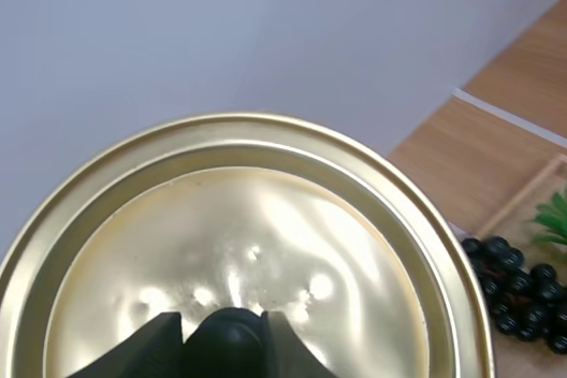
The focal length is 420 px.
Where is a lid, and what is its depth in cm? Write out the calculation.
Location: (257, 212)
Edges: (11, 248), (484, 312)
Span in the image = sqrt((484 - 11)**2 + (312 - 248)**2) = 477 px
Actual span ~ 15.9 cm
Distance from the camera = focal length * actual span / span in the image = 420 * 15.9 / 477 = 14.0 cm
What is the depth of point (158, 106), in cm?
27.4
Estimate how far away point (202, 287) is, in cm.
15.0
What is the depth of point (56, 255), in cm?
14.8
